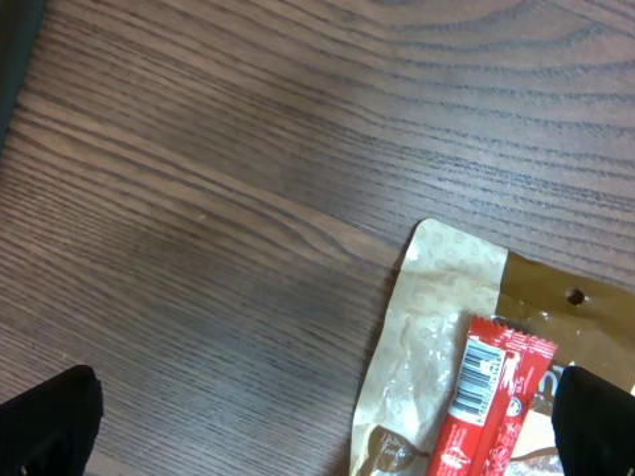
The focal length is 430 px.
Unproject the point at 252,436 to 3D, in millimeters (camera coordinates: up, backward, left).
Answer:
(-101, -216, 33)

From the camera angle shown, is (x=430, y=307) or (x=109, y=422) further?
(x=109, y=422)

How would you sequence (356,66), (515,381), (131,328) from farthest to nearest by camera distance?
(131,328)
(356,66)
(515,381)

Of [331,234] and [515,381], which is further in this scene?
[331,234]

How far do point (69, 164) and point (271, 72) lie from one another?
0.107m

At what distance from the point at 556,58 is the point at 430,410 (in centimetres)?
16.4

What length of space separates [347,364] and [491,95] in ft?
0.462

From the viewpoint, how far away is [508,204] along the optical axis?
0.637ft

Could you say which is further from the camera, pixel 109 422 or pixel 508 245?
pixel 109 422

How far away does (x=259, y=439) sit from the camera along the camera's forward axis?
0.216 m

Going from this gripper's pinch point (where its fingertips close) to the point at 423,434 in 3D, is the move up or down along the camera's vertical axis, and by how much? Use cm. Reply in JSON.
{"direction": "down", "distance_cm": 5.4}

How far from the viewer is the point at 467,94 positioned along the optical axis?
0.190m

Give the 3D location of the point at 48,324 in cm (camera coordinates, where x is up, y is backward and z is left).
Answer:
(-4.4, -21.6, 13.6)

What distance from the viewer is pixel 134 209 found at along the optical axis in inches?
8.12

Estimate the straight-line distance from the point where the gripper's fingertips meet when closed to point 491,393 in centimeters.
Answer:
10.6

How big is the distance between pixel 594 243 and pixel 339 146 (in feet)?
0.410

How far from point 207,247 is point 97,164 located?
0.066 m

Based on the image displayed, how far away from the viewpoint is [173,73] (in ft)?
0.649

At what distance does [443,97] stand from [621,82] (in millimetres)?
77

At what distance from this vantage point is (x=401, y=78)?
0.191 m

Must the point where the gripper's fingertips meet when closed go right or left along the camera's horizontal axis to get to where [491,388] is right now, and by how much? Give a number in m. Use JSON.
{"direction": "right", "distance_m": 0.069}

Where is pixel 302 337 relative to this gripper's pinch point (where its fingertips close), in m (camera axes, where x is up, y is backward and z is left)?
(-0.014, -0.113, 0.008)

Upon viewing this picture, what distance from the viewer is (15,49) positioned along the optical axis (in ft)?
0.605

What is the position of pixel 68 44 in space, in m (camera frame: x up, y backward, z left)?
(0.090, -0.199, 0.116)

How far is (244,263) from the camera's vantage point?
20.6 centimetres

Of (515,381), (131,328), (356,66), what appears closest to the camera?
(515,381)

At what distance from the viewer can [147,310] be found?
0.695 ft
